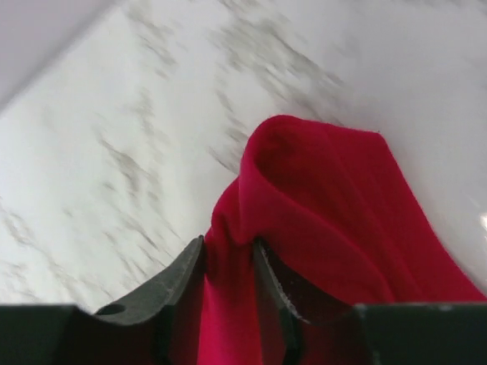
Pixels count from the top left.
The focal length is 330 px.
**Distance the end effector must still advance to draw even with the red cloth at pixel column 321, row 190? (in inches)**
0.2 inches

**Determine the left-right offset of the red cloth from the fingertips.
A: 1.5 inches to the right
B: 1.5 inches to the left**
A

